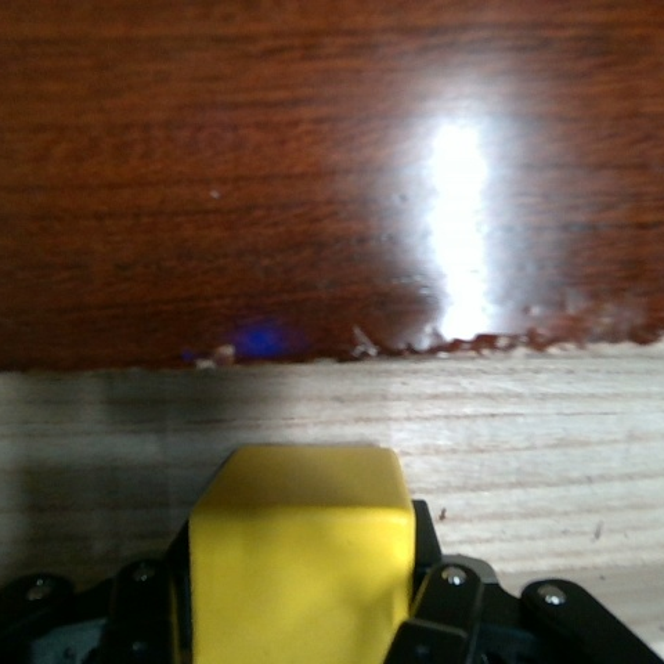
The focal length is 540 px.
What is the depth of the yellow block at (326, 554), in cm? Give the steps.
Actual span ~ 5.0 cm
Edge pixels: (191, 554), (414, 554)
Span in pixels = 414 - 191 = 223 px
Distance from the camera = focal length * actual span / span in pixels = 540 * 5.0 / 223 = 12.1 cm
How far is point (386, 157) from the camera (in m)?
0.08
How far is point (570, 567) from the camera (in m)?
0.18
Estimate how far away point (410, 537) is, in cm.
12.2
